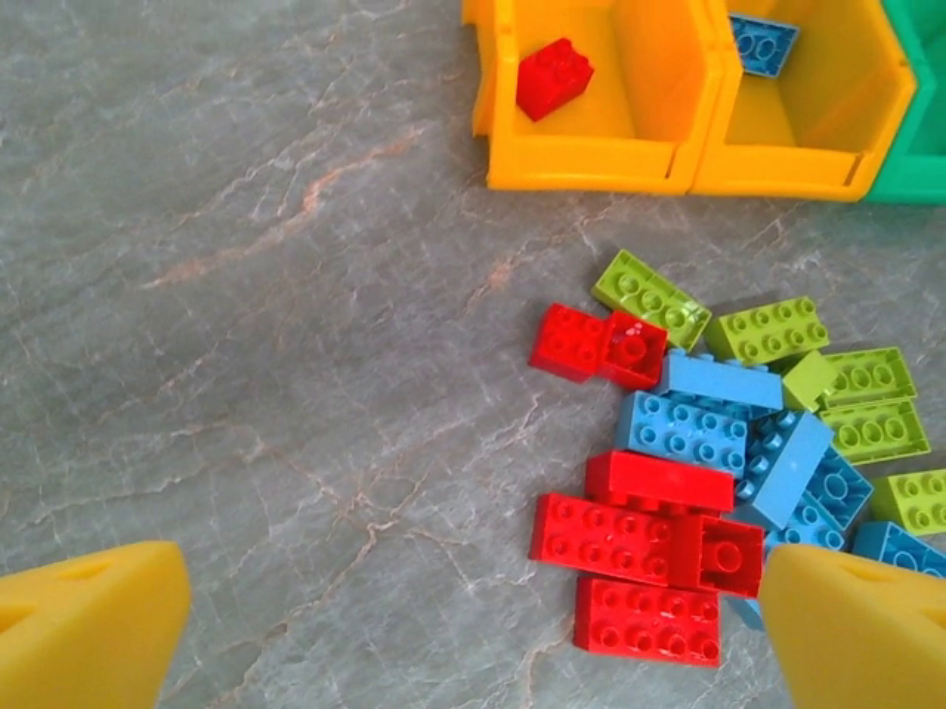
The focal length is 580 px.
**Which way does the blue brick seen at <658, 427> need to move, left or right, to be horizontally centred in the photo?**
left

**Is the small red lego seen at <583, 535> positioned to the right of the end effector?**
yep

**Does a 22 cm forward stroke of the gripper leave the fingertips short of the small red lego seen at <583, 535>?**
nope

